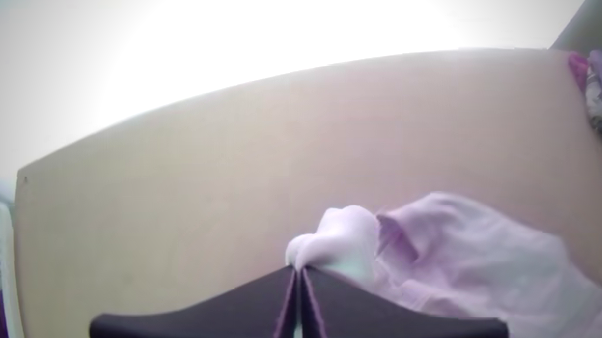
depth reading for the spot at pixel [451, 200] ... 0.265 m.
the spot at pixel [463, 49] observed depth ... 0.415 m.
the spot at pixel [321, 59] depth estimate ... 0.391 m.
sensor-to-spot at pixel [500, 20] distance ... 0.506 m.
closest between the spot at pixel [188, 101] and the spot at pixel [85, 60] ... The spot at pixel [188, 101].
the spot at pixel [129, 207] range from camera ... 0.280 m.
